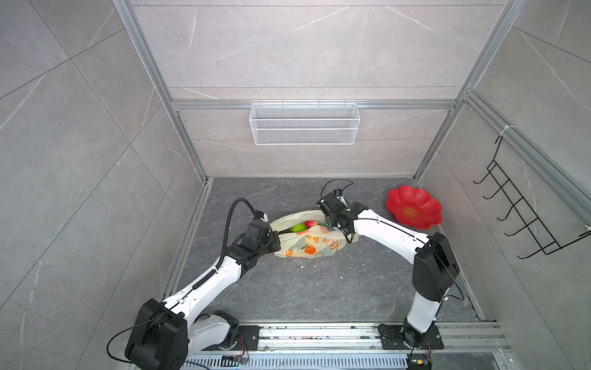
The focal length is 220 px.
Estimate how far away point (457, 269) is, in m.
0.504
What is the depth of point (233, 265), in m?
0.558
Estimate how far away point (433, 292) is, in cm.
48.2
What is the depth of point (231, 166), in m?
1.213
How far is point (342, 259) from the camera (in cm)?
93.7
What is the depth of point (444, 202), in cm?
108.0
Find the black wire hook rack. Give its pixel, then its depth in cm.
(548, 244), 59.4 cm
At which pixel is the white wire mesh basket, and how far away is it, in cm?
(283, 121), 98.7 cm
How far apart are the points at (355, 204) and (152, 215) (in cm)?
75.8
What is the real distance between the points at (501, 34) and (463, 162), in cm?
44.0
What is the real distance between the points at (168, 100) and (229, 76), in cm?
27.2
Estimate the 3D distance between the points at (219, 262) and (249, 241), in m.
0.116
